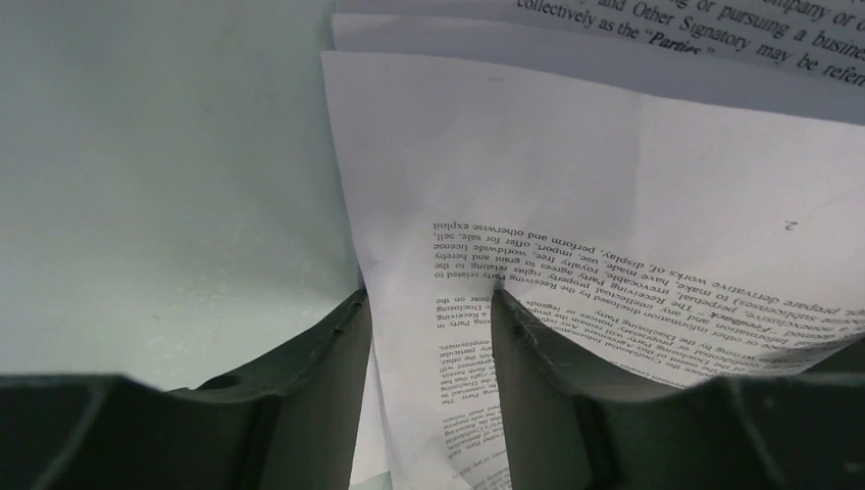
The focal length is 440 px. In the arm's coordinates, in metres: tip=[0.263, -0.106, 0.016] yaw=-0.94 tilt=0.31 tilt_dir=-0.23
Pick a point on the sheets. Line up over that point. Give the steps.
Sheets: pixel (449, 337)
Where the gripper would land: (429, 298)
Gap right in the picture: about 0.007 m
Gap up in the picture: about -0.021 m
Picture right, in the arm's axes = (cos(yaw), sin(yaw)) = (cos(-0.94), sin(-0.94)) = (0.590, -0.808)
Picture up, in the arm's axes = (-sin(yaw), cos(yaw)) = (0.808, 0.590)
Move = gap right * picture right + gap up * picture up = 0.007 * (0.590, -0.808) + (-0.021) * (0.808, 0.590) = (-0.013, -0.018) m
New position = tip + move = (0.263, -0.106) + (-0.013, -0.018) = (0.250, -0.124) m
Distance to move = sqrt((-0.013)^2 + (-0.018)^2) = 0.022 m
Lined up before the move (within 0.02 m)? 0.022 >= 0.02, so no
